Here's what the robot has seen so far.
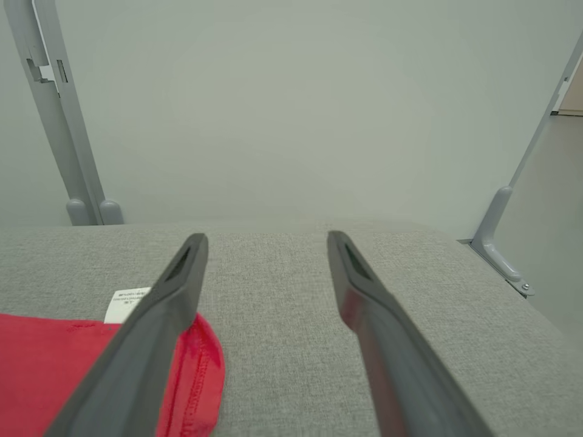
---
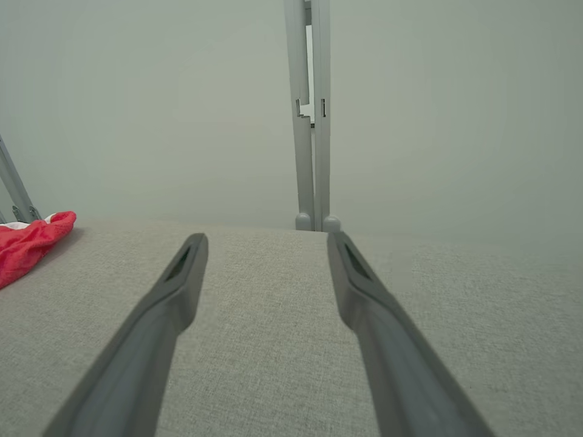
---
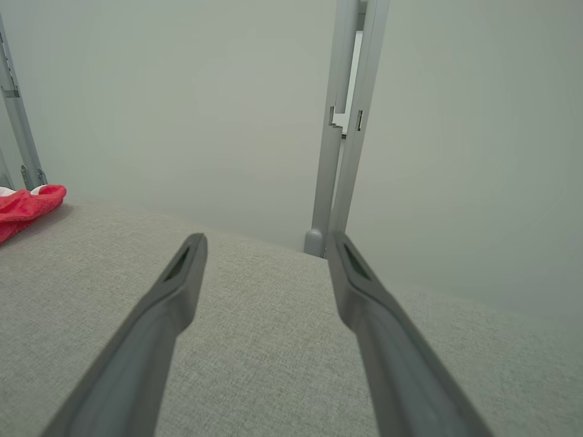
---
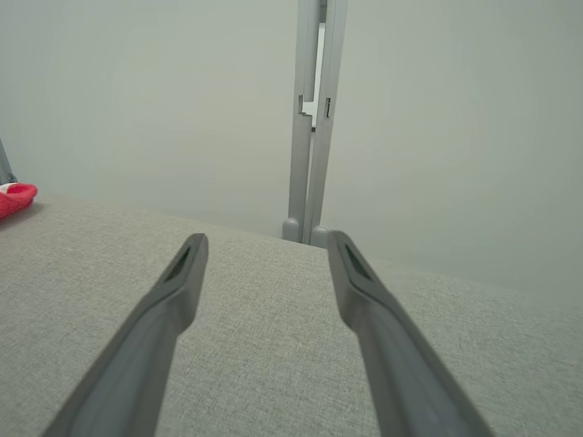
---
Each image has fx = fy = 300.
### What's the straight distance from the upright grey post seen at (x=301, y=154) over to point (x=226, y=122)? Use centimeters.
18.1

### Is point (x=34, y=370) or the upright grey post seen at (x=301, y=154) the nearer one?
point (x=34, y=370)

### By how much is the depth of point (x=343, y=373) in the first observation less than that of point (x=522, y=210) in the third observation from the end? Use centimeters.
43.0

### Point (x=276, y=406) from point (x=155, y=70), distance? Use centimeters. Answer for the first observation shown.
52.4

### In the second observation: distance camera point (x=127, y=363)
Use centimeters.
6.0

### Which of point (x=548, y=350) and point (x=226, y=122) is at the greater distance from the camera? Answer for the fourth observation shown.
point (x=226, y=122)

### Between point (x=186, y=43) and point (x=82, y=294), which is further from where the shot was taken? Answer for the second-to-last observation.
point (x=186, y=43)

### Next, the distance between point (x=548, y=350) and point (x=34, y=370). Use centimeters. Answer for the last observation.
37.3

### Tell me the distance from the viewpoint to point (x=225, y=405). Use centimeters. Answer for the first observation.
16.8

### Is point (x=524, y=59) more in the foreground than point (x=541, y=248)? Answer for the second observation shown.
yes

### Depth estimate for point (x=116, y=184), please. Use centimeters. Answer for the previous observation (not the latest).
86.8

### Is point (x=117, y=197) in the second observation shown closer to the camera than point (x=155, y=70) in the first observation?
no

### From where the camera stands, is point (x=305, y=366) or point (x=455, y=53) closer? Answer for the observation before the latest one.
point (x=305, y=366)

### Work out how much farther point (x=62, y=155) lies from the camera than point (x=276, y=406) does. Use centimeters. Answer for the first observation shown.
36.1

